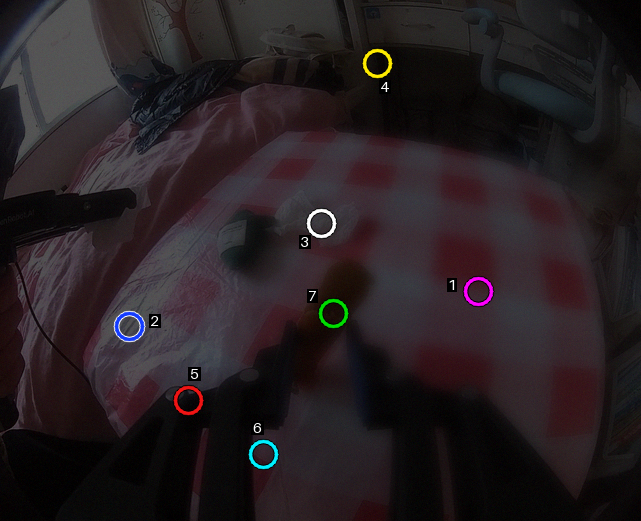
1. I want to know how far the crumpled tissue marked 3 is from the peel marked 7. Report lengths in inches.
Around 4.8 inches
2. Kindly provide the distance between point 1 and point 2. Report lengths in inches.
Around 12.6 inches
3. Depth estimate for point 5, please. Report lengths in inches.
Around 2.5 inches
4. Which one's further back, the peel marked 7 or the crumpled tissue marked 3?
The crumpled tissue
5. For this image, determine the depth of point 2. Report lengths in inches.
Around 7.5 inches
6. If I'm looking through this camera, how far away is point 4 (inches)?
Around 31.3 inches
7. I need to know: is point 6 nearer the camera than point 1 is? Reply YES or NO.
YES
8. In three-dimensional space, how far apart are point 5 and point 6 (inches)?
Around 3.5 inches
